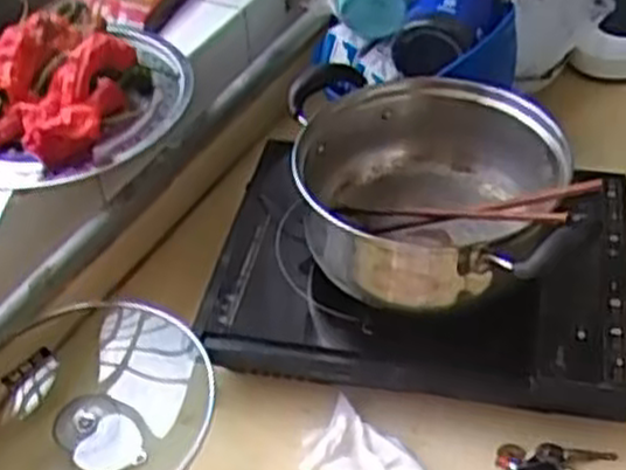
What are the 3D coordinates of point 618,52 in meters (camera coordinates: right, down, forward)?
(0.370, -0.221, 1.117)

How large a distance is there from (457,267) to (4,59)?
0.42 m

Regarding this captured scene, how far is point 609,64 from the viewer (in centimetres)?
111.9

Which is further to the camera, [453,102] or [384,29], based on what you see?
[384,29]

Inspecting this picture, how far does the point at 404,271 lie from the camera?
684 millimetres

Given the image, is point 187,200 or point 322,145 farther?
point 187,200

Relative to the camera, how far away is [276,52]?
0.89 meters

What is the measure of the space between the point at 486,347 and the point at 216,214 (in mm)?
366

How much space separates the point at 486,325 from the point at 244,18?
435 mm

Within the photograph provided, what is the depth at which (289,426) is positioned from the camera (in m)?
0.75

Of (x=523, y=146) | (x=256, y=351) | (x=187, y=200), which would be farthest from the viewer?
(x=187, y=200)

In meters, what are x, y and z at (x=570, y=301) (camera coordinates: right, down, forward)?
(0.203, 0.052, 0.725)

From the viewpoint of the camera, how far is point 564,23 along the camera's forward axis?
3.642 ft

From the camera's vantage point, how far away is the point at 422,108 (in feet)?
2.67

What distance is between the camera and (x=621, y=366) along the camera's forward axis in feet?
2.29

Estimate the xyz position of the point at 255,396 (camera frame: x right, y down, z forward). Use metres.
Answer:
(-0.049, 0.136, 0.766)

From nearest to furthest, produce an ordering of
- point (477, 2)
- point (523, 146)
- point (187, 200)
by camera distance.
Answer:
point (523, 146), point (477, 2), point (187, 200)

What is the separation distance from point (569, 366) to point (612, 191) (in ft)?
0.77

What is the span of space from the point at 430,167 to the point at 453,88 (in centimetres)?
8.3

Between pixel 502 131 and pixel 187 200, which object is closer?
pixel 502 131

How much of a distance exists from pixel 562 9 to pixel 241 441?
68.6cm

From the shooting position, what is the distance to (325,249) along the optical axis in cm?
72.6

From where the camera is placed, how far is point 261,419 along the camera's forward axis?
0.75 meters
